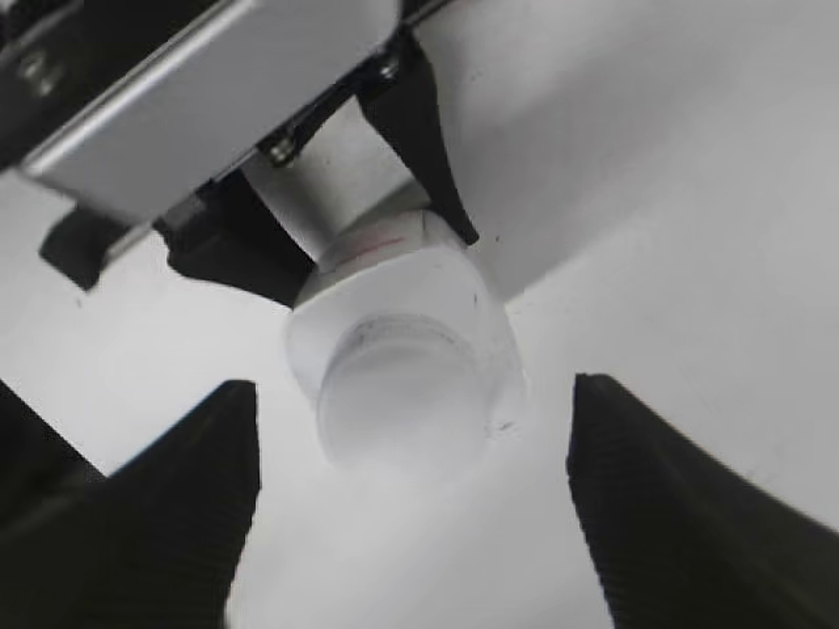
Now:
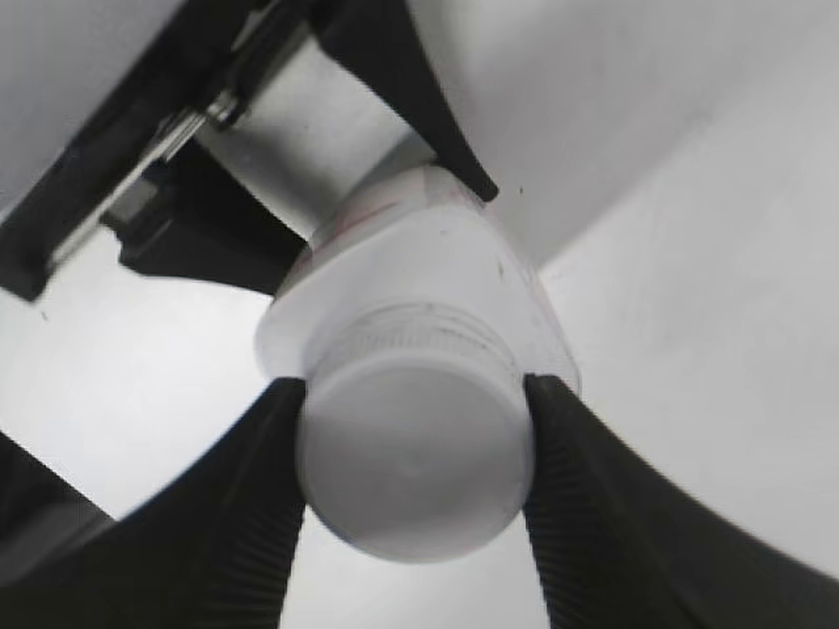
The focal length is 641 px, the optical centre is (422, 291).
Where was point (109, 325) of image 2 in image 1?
[127, 309]
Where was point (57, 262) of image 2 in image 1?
[110, 257]
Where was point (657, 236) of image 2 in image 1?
[606, 288]
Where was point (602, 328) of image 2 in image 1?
[553, 360]
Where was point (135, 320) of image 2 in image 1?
[151, 307]
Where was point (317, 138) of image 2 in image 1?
[334, 174]
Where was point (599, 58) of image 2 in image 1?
[573, 138]
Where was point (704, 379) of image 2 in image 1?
hidden
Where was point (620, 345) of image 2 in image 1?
[567, 377]
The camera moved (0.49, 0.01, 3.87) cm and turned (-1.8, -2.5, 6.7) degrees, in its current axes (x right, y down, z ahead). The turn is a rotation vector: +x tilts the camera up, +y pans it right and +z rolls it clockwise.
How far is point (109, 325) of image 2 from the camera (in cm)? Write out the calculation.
Match in image 1: (127, 309)
Lens distortion: small
With the camera's turn undone = (127, 309) rotated by (1.8, 2.5, -6.7) degrees = (163, 321)
Shift in x = 163 − 109 = 54 px
Pixels from centre = 163 − 422 = -259 px
Depth = (focal length × move right − pixels from centre × move ahead) ÷ shift = (641 × 0.49 − (-259) × 3.87) ÷ 54 = (314.09 − (-1002.33)) ÷ 54 = 1316.42 ÷ 54 = 24.4 cm
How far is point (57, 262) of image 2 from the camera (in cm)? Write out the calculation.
Match in image 1: (110, 257)
Lens distortion: small
With the camera's turn undone = (110, 257) rotated by (1.8, 2.5, -6.7) degrees = (141, 272)
Shift in x = 141 − 57 = 84 px
Pixels from centre = 141 − 422 = -281 px
Depth = (focal length × move right − pixels from centre × move ahead) ÷ shift = (641 × 0.49 − (-281) × 3.87) ÷ 84 = (314.09 − (-1087.47)) ÷ 84 = 1401.56 ÷ 84 = 16.7 cm
